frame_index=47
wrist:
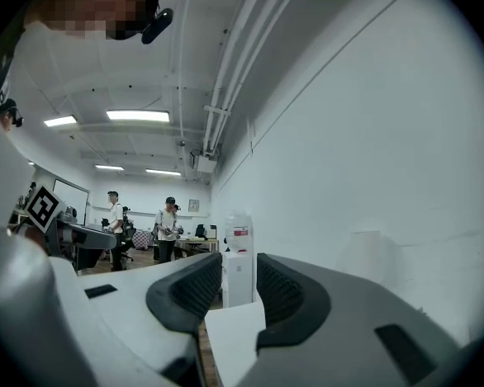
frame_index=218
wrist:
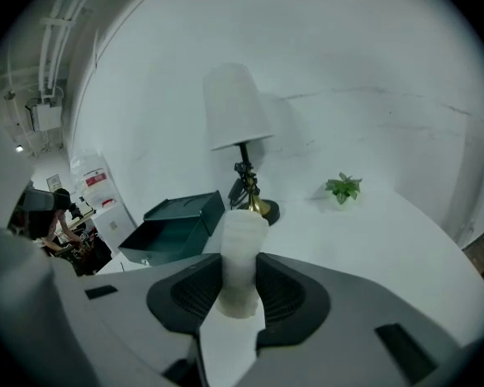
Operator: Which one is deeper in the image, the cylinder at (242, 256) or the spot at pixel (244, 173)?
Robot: The spot at pixel (244, 173).
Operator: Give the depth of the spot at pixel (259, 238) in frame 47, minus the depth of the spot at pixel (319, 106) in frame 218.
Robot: 1.05 meters.
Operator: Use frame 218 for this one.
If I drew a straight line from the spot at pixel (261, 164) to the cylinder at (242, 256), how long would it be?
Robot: Around 0.32 meters.
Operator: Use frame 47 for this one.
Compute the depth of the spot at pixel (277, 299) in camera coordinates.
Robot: Around 0.07 meters.
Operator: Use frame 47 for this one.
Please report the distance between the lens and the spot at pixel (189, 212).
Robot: Around 5.37 meters.
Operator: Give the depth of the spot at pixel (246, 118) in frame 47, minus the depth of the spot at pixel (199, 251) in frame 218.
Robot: 1.76 meters.
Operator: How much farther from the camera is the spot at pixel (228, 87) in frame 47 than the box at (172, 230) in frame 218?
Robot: 0.94 meters.
